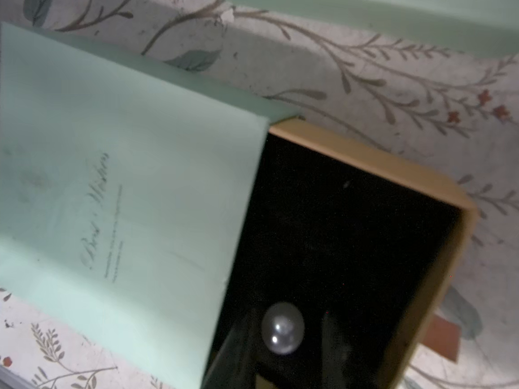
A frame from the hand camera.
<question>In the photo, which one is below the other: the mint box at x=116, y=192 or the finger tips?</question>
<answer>the finger tips</answer>
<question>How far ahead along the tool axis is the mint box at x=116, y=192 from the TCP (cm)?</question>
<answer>about 1.7 centimetres</answer>
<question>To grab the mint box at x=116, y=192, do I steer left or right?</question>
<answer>left</answer>
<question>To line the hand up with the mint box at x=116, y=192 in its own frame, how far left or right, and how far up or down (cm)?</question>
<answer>left 5.6 centimetres; up 3.6 centimetres</answer>
